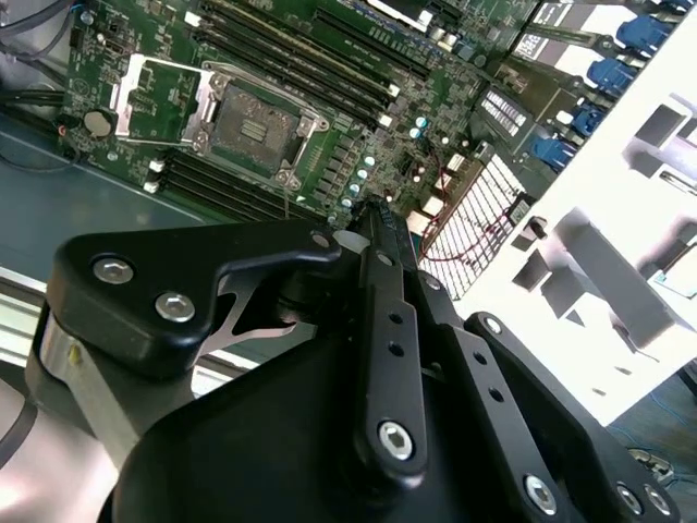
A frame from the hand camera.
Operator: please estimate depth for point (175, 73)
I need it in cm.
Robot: 32.2 cm
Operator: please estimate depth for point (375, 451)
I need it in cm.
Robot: 6.1 cm
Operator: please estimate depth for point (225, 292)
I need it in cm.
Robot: 9.4 cm
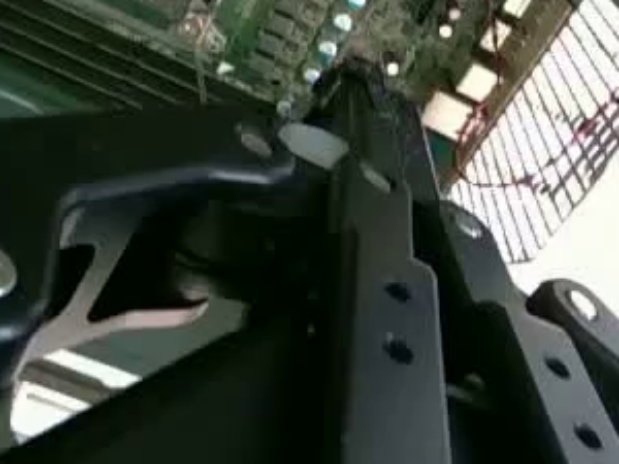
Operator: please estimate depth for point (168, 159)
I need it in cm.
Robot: 10.2 cm
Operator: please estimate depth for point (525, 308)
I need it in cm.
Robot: 11.9 cm
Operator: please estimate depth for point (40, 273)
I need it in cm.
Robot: 7.8 cm
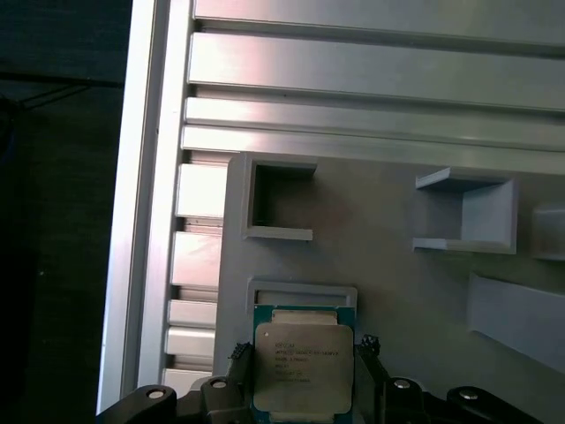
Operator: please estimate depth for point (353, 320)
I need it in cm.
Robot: 15.9 cm
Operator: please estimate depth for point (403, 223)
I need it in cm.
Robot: 19.8 cm
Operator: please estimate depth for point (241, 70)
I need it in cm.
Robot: 20.8 cm
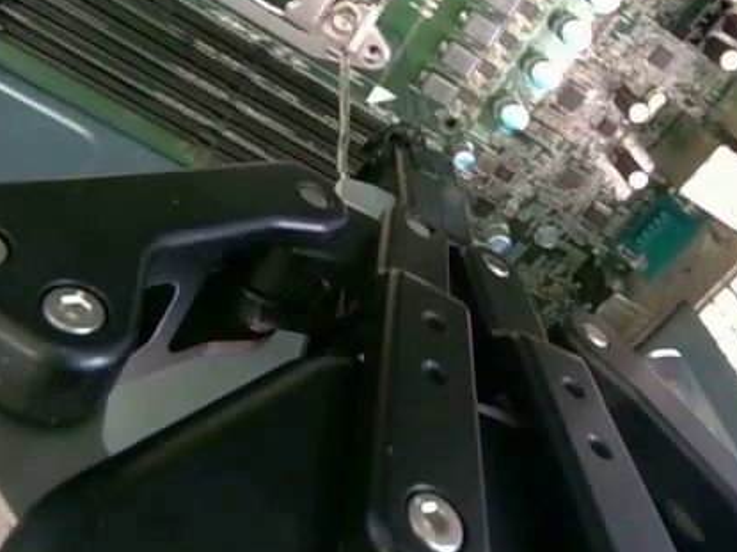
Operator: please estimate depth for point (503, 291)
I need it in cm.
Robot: 11.9 cm
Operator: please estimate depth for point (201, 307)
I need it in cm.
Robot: 10.8 cm
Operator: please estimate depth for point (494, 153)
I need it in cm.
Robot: 22.2 cm
